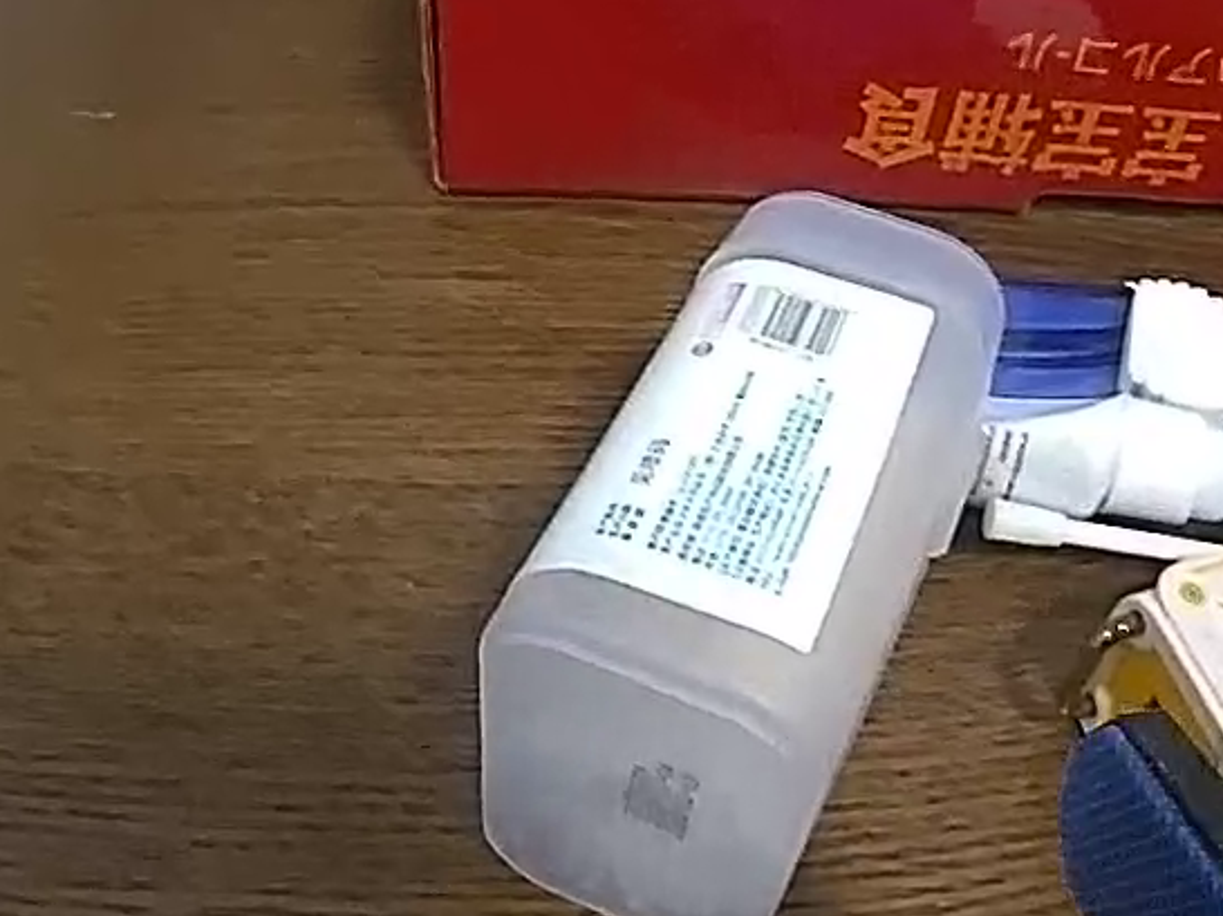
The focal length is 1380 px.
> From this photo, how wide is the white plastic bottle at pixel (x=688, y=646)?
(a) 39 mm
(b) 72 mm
a
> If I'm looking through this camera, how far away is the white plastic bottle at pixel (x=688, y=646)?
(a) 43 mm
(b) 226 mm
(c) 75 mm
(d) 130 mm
d
